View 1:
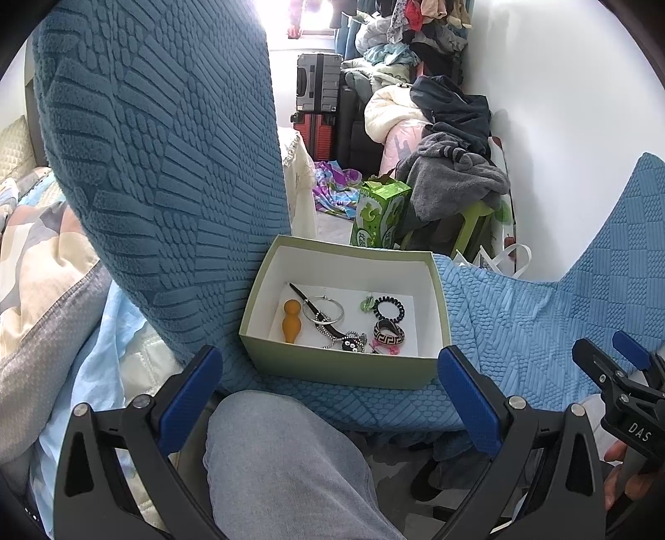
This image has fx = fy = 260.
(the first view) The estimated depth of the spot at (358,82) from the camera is 115.2 cm.
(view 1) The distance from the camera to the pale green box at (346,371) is 28.9 cm.
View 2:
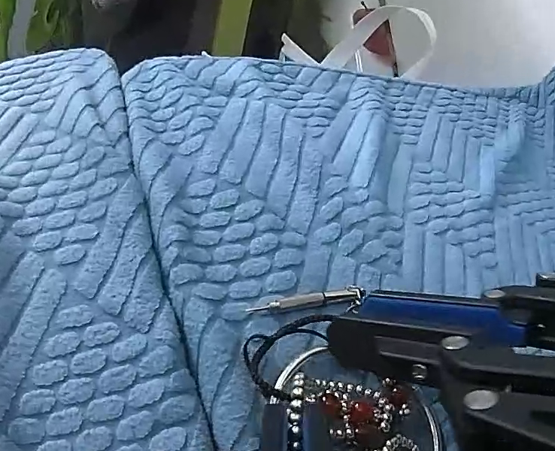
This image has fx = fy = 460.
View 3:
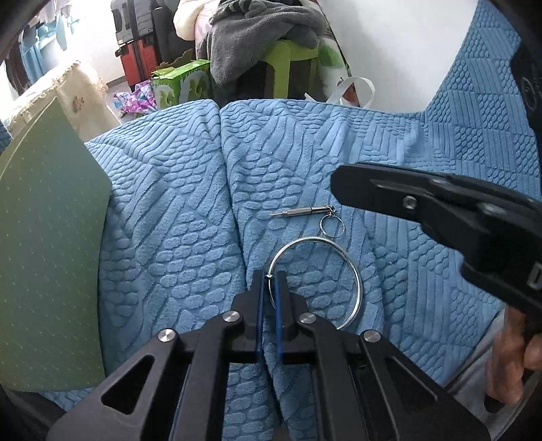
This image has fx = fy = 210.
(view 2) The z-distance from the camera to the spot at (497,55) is 51.0 cm.
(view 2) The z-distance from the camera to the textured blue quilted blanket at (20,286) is 15.0 cm.
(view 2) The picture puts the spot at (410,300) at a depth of 14.7 cm.
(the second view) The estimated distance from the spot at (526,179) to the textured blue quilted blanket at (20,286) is 31.0 cm.
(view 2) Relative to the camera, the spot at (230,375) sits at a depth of 14.7 cm.
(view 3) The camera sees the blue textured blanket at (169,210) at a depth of 14.9 cm.
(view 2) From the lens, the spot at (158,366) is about 14.2 cm away.
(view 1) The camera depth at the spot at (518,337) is 39.1 cm.
